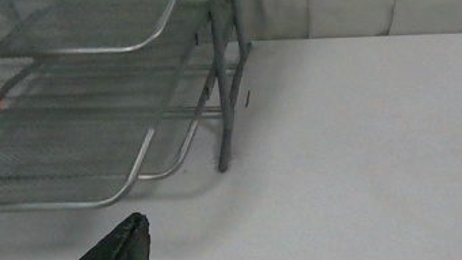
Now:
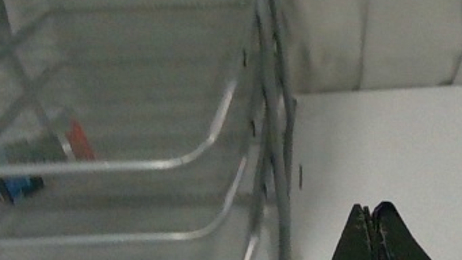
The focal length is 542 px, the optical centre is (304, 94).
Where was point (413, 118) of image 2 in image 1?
[349, 58]
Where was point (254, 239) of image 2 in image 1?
[195, 122]
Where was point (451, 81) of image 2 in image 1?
[387, 32]
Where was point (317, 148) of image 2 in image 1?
[264, 79]
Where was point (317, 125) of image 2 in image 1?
[267, 63]
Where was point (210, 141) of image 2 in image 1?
[155, 32]
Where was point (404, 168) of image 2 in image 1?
[333, 94]
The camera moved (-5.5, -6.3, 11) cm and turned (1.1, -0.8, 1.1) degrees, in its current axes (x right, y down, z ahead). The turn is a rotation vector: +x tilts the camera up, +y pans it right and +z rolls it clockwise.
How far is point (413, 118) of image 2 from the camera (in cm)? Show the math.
Same point in image 1: (349, 58)
Lens distortion: small
With the camera's turn undone = (349, 58) rotated by (-1.1, 0.8, -1.1) degrees = (356, 67)
Shift in x = 356 - 413 = -57 px
Pixels from centre = 356 - 304 = 52 px
Depth = (focal length * move right - pixels from centre * move ahead) / shift = (542 * (-5.5) - 52 * 11) / (-57) = (-2981 - 572) / (-57) = -3553 / (-57) = 62.3 cm
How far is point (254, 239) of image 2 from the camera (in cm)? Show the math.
Same point in image 1: (195, 122)
Lens distortion: small
With the camera's turn undone = (195, 122) rotated by (-1.1, 0.8, -1.1) degrees = (203, 134)
Shift in y = 134 - 239 = -105 px
Pixels from centre = 134 - 94 = 40 px
Depth = (focal length * move down - pixels from centre * move ahead) / shift = (542 * (-6.3) - 40 * 11) / (-105) = (-3414.6 - 440) / (-105) = -3854.6 / (-105) = 36.7 cm
